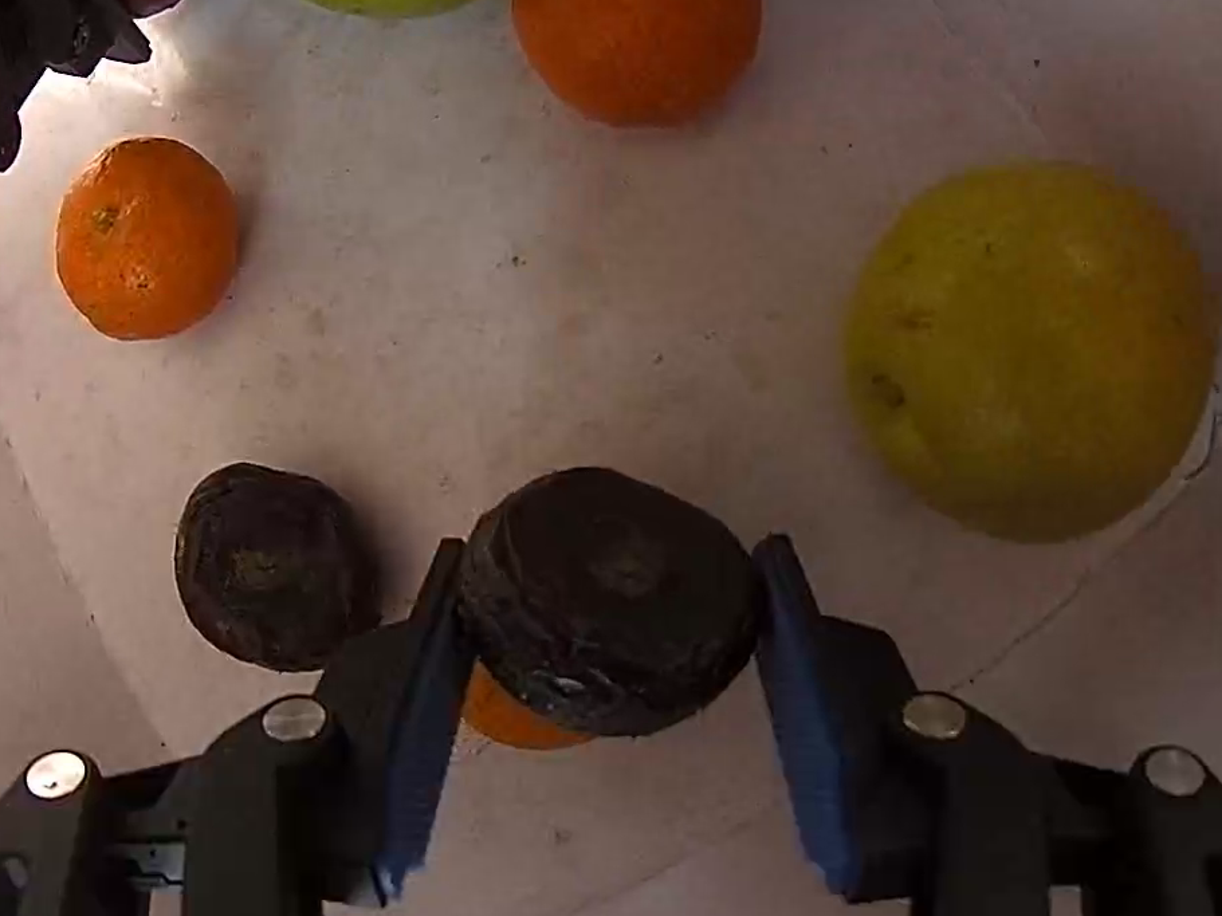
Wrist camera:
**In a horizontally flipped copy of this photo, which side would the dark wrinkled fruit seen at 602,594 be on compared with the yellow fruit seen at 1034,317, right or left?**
right

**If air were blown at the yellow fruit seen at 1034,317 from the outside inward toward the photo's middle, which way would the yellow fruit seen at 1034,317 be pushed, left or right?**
left

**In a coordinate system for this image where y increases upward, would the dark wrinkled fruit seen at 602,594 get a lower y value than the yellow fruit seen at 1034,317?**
yes

